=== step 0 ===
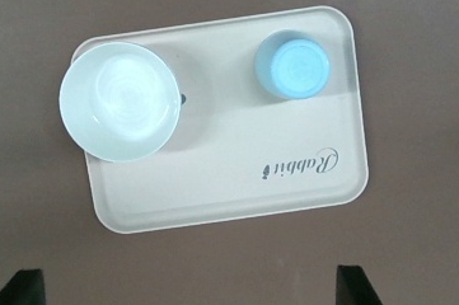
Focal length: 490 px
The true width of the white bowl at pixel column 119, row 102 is 12.1 centimetres.
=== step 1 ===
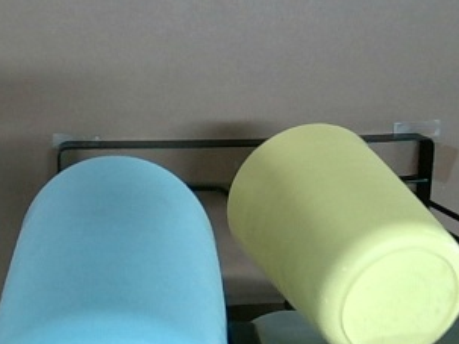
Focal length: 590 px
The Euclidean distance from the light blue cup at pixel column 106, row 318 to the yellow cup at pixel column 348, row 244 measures 11.9 centimetres.
